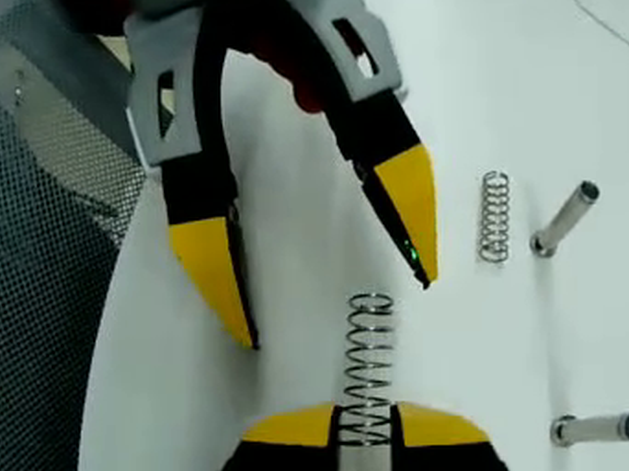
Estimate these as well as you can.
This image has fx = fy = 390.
farther from camera: the surface at x=144, y=212 or the surface at x=387, y=21?

Farther: the surface at x=387, y=21

Which is the more faraway one, the surface at x=219, y=85 or the surface at x=103, y=411?

Looks like the surface at x=103, y=411.

camera to the surface at x=341, y=78 longer than camera to the surface at x=333, y=365? (yes/no)

No.

From where this photo was taken, how far away is the surface at x=488, y=367?

165 mm from the camera.

Estimate how far the surface at x=333, y=365 lies from the surface at x=488, y=367 in the physical scene.

About 74 mm apart.

What is the true 3D distance from the surface at x=341, y=78 to the surface at x=387, y=21?

Close to 225 mm.

I'm wondering how far the surface at x=144, y=212 is from the surface at x=103, y=411.

The distance is about 122 mm.

